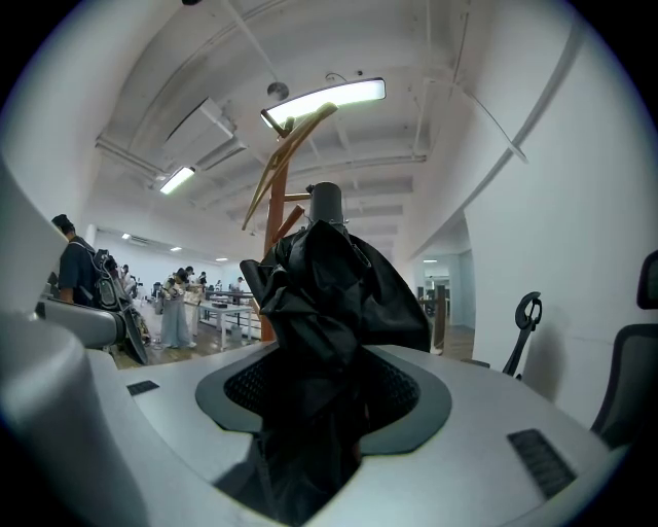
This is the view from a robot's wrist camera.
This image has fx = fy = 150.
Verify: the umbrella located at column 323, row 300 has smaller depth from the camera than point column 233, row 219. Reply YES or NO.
YES.
